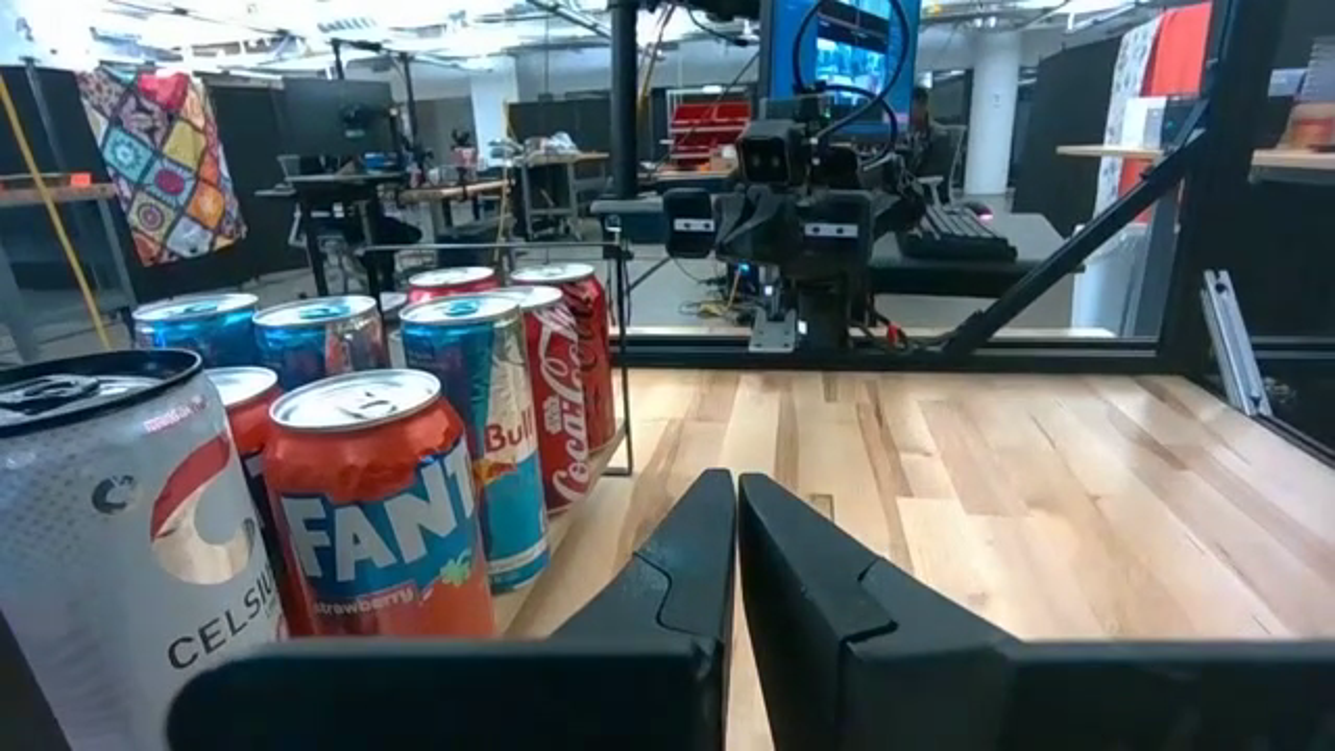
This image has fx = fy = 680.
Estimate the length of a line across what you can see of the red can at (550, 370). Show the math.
Actual size ≈ 13.2 cm
Endpoints: (531, 286), (579, 500)
Size in the image = √((579 − 531)² + (500 − 286)²) = 219 px
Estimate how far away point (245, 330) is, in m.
0.320
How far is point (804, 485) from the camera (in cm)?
50.5
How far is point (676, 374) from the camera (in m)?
0.747
